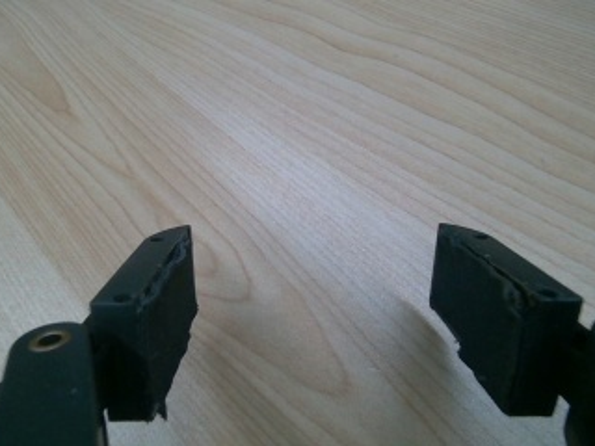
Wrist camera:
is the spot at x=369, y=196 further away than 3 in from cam Yes.
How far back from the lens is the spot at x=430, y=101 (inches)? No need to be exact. Around 6 in.
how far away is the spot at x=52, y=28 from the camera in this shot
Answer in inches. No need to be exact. Around 8 in.
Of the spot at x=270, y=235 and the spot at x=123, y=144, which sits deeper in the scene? The spot at x=123, y=144.
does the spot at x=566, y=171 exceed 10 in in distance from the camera No.
